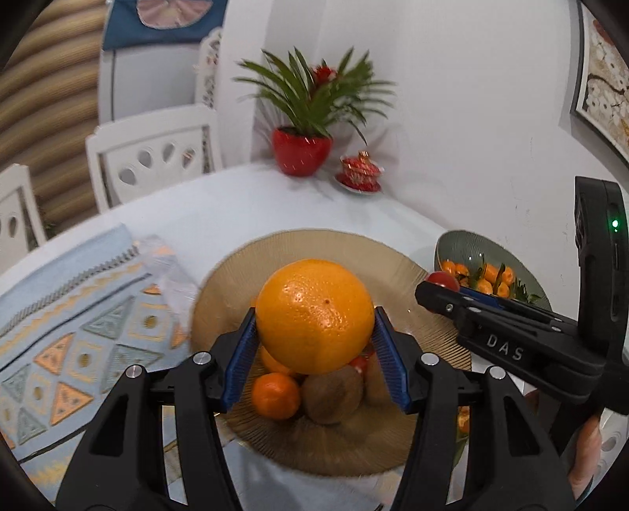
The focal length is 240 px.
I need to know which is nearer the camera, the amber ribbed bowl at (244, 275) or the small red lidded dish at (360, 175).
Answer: amber ribbed bowl
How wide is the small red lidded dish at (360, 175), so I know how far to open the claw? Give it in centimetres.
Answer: 9.2
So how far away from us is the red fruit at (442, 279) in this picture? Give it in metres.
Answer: 0.166
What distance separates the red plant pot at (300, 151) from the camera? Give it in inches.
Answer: 21.0
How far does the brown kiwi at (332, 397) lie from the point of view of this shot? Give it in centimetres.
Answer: 17.1
